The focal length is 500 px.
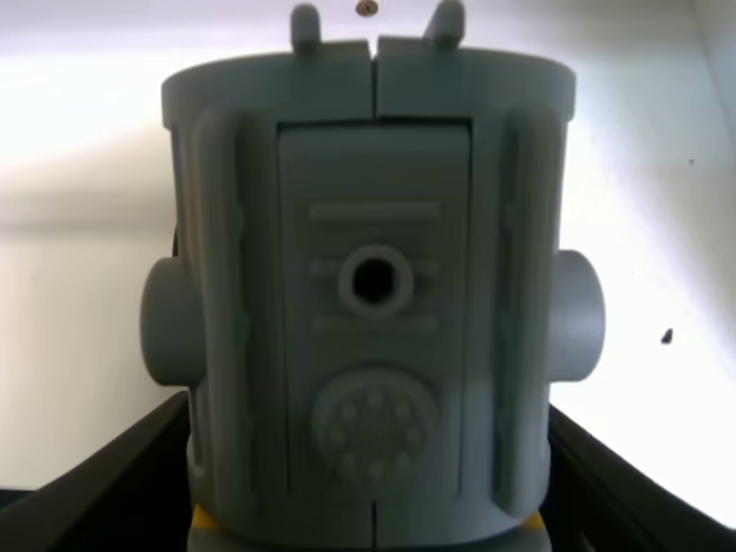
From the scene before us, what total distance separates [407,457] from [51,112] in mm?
158

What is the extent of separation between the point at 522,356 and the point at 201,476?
5.0 cm

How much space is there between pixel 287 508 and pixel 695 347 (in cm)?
10.6

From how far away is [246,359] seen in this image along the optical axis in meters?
0.068

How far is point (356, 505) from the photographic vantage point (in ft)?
0.235

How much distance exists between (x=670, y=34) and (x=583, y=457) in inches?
5.76

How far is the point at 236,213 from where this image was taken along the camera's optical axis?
0.213 ft

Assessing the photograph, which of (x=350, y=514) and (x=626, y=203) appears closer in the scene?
(x=350, y=514)

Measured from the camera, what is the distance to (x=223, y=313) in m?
0.066

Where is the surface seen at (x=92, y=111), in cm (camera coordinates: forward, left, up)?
(15.3, 8.9, 5.3)

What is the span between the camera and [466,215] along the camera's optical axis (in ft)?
0.220

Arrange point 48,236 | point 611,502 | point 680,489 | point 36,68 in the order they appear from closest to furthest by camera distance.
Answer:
point 611,502
point 680,489
point 48,236
point 36,68

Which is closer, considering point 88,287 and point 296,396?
point 296,396

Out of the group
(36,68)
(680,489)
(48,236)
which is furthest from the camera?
(36,68)

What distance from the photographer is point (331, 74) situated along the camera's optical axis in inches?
2.55

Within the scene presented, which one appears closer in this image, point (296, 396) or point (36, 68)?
point (296, 396)

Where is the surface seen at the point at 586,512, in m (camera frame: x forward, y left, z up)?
(0.070, -0.030, -0.033)

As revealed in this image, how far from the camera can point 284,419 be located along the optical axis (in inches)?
2.76

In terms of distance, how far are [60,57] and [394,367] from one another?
0.167 m

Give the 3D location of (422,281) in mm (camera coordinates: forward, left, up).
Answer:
(68, -7, -1)

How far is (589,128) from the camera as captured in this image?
0.148m

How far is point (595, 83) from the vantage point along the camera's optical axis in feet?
0.505

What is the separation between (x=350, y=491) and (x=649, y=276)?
0.329 ft
